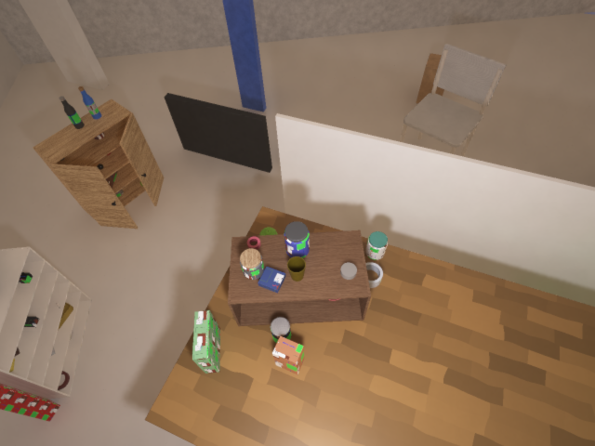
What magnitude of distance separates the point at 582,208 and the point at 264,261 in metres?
1.254

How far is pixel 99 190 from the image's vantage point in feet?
8.320

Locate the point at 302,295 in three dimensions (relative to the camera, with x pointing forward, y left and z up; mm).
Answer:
(1371, -18, -257)

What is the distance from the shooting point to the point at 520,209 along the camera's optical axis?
1645mm

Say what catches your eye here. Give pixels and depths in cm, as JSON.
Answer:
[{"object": "jar", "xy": [297, 240], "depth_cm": 134.4}, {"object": "can", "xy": [280, 329], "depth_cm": 143.1}, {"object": "box", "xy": [206, 342], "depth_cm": 132.5}]

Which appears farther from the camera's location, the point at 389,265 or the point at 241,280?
the point at 389,265

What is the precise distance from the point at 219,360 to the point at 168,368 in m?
1.018

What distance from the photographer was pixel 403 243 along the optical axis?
84.73 inches

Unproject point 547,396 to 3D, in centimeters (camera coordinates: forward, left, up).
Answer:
(137.6, -88.1, -61.3)

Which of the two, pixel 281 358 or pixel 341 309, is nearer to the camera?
pixel 281 358

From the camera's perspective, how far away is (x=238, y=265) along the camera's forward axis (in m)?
1.448

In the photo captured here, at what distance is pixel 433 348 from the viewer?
4.859ft

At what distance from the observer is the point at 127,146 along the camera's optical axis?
2.545 metres

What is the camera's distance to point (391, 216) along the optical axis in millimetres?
1998

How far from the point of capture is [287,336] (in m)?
1.461

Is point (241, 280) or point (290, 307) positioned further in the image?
point (290, 307)

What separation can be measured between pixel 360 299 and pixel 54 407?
1.890m

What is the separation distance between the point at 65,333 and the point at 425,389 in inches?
81.58
